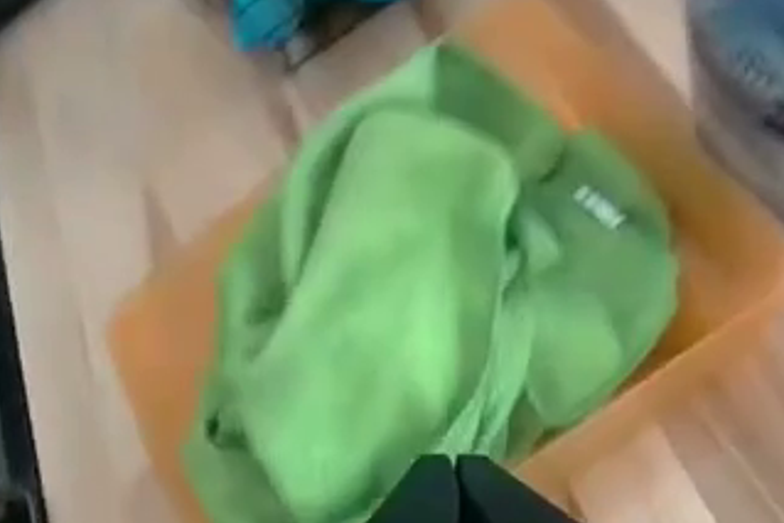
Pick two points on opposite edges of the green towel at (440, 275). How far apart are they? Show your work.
Physical span ~ 20.7 cm
Opposite edges: (184, 453), (619, 153)
Apparent span = sqrt((619 - 184)**2 + (453 - 153)**2) = 528 px
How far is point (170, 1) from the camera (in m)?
0.569
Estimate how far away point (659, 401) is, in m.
0.317
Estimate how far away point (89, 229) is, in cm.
52.2
